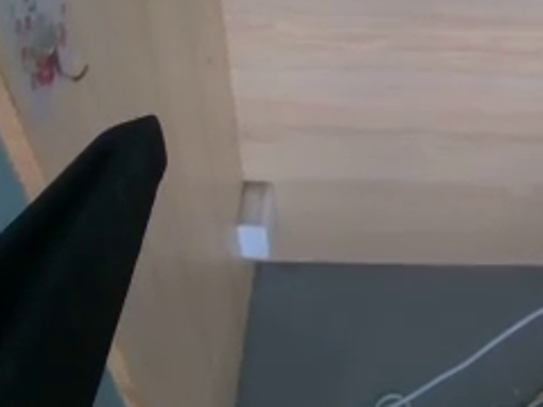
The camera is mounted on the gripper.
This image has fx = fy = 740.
Prompt: Guess how far the spot at (415,249) is from the lens. Use m.
Response: about 1.291 m

Prompt: From the camera's point of view, which is nearer: the spot at (345,403) or the spot at (417,19)?
Response: the spot at (417,19)

Prompt: Estimate the camera's range to the spot at (240,238). Use m.
Response: about 1.148 m

Prompt: Distance of the spot at (473,301) from the lens, in m?
Response: about 1.272 m

Prompt: In this picture, how far from the camera is the spot at (519,380), in m?
Response: about 1.183 m

Prompt: please estimate depth for the spot at (381,347)
Use m.
Response: about 1.241 m

Prompt: What's the length of the vector from the spot at (415,249) to the spot at (519,380), in m?
Response: about 0.280 m

